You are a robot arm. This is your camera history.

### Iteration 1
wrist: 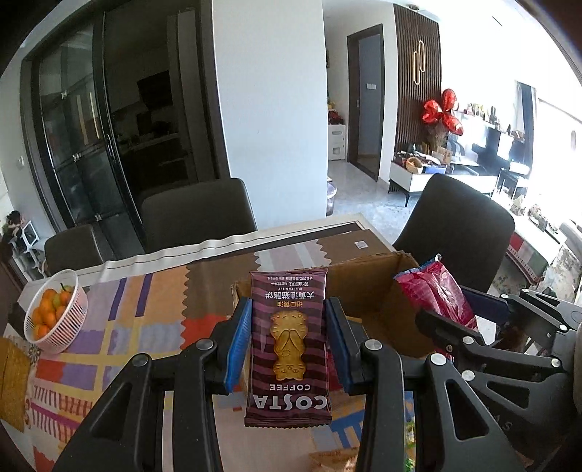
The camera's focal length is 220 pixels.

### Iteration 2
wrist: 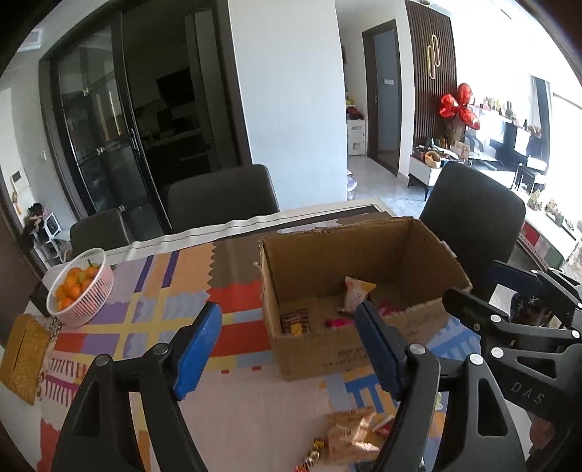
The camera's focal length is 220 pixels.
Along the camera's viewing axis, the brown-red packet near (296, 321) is 1.1 feet out.
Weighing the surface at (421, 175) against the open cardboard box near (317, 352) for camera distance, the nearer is the open cardboard box near (317, 352).
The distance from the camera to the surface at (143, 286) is 1.5 feet.
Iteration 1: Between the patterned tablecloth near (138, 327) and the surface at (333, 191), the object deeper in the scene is the surface at (333, 191).
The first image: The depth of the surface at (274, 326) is 0.4 feet.
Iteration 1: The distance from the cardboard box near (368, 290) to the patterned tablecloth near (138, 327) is 1.5 feet.
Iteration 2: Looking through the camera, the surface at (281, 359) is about 0.7 feet away.
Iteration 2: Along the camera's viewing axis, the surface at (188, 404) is 0.8 feet out.
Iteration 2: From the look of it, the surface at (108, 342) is 1.1 feet from the camera.
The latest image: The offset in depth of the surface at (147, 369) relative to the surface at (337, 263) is -0.9 feet.
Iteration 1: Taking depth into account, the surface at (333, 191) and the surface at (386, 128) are 3.7 feet apart.
